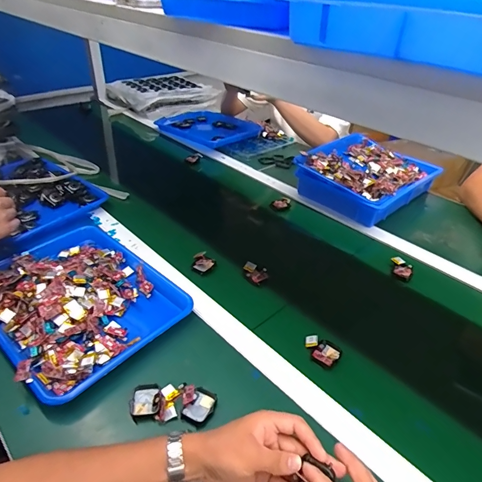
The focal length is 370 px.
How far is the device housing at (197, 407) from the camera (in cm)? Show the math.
Opposite edges: (210, 392), (190, 422)
Physical size ≈ 4.8 cm
Size in the image = √((210 - 190)² + (422 - 392)²) = 36 px
Distance from the camera = focal length · physical size / size in the image = 370 · 4.8 / 36 = 49.3 cm
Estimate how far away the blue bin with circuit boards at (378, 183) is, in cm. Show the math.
Opposite edges: (297, 156), (409, 203)
Physical size ≈ 32.6 cm
Size in the image = √((409 - 297)² + (203 - 156)²) = 121 px
Distance from the camera = focal length · physical size / size in the image = 370 · 32.6 / 121 = 99.7 cm
